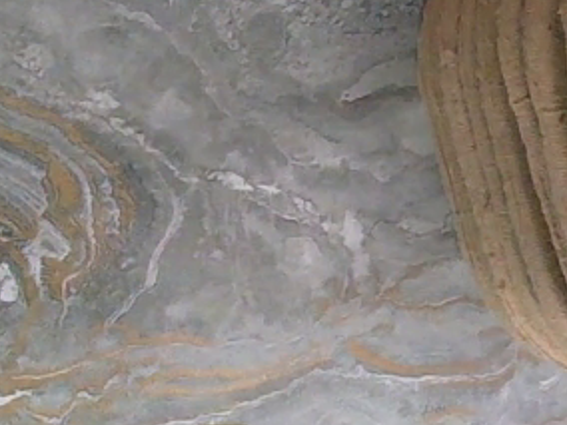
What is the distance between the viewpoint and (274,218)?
7.45 inches

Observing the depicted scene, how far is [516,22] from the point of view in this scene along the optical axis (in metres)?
0.127

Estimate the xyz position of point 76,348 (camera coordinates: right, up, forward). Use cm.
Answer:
(-4.2, -2.8, 17.5)

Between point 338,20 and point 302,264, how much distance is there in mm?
61

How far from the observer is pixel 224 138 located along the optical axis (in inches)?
7.29

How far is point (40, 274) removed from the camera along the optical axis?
172mm

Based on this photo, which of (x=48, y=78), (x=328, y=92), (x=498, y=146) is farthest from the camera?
(x=328, y=92)

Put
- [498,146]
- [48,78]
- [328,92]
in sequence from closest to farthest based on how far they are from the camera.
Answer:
[498,146] < [48,78] < [328,92]

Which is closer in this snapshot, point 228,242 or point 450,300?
point 228,242

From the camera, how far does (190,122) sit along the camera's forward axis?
7.18 inches

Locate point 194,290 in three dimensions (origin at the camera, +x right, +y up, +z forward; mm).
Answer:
(-19, -17, 183)

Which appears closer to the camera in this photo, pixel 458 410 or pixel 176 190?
pixel 176 190

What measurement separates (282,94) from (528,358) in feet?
0.331

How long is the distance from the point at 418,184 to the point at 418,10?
0.046 m

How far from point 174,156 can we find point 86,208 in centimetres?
2.2

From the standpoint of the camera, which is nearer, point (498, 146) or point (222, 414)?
point (498, 146)

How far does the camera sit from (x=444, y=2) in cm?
14.9

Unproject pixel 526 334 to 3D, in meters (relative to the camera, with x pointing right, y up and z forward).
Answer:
(0.049, -0.025, 0.154)

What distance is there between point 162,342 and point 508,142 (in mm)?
89

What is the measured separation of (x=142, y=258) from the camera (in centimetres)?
17.9

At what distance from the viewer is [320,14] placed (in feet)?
0.633

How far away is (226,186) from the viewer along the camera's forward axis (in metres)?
0.185

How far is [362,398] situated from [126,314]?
0.201 feet
